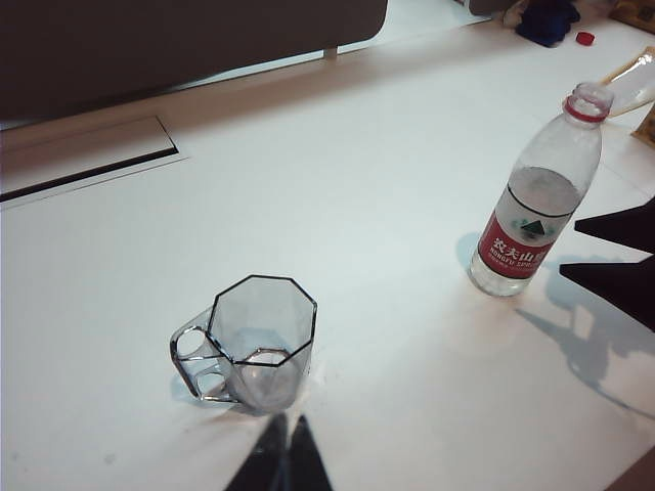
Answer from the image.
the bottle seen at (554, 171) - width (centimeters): 5.9
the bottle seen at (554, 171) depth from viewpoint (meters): 0.379
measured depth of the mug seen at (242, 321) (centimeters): 39.2
